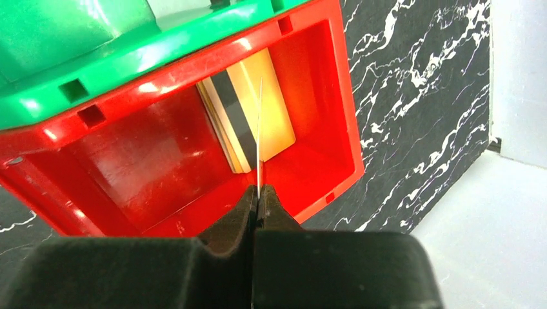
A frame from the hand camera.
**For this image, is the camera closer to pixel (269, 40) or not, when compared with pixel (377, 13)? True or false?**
true

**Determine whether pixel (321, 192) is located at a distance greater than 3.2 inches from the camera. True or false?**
true

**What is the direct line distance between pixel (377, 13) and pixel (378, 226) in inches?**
Roughly 10.5 inches.

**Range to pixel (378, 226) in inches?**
15.2 inches or so.

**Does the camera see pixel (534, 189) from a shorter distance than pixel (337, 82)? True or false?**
false

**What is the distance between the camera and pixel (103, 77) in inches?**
It's about 3.9 inches away.

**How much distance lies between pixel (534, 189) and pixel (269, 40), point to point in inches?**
Around 21.7 inches.

